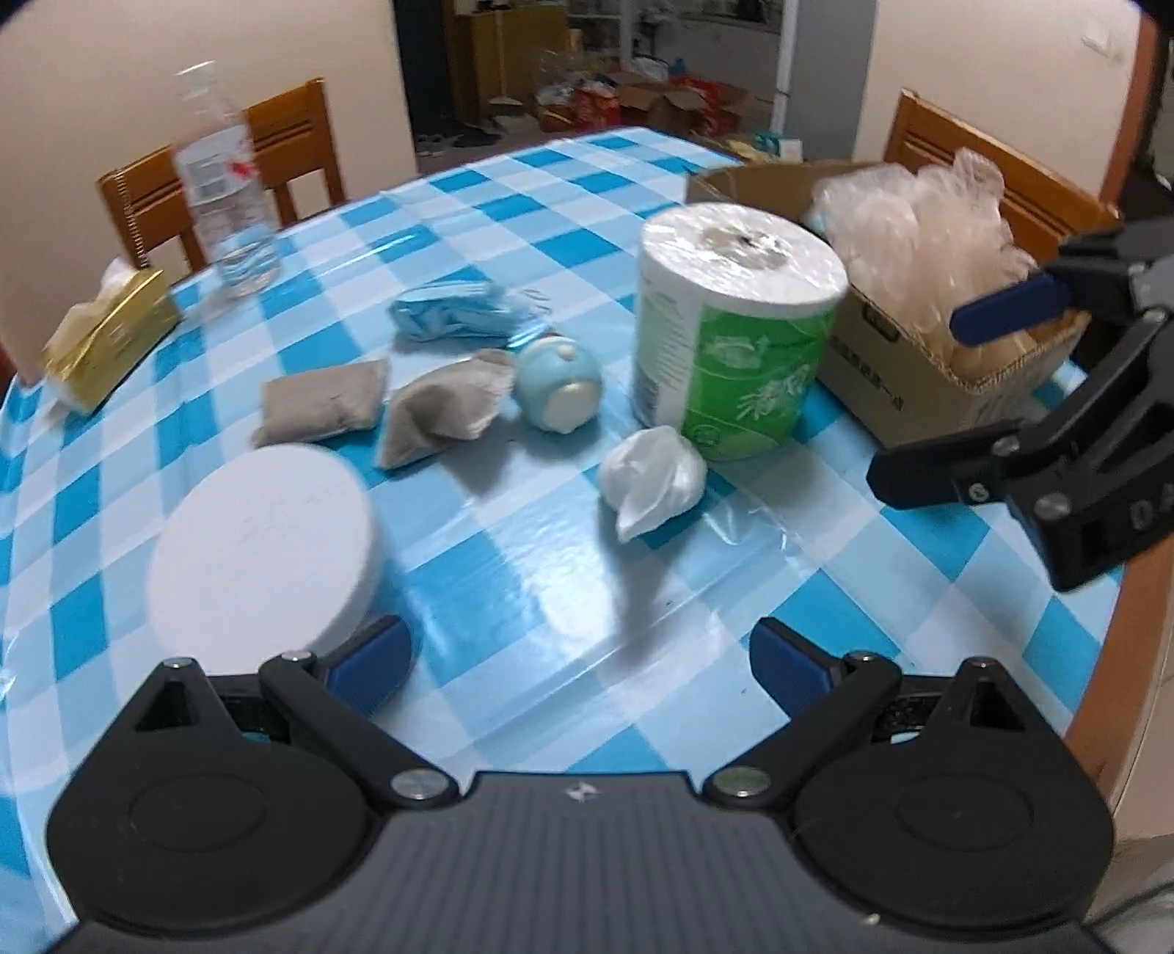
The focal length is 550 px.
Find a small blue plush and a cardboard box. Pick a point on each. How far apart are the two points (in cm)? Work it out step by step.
Small blue plush: at (556, 372), depth ~ 25.3 cm
Cardboard box: at (882, 372), depth ~ 25.2 cm
Gap in the image plane ~ 17.0 cm
Depth gap = 25.3 - 25.2 = 0.1 cm
Straight-line distance = sqrt(gap in the image plane**2 + depth gap**2) = sqrt(17.0**2 + 0.1**2) = 17.0 cm
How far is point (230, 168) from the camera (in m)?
0.303
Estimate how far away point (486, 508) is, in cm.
25.6
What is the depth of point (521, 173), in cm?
52.3
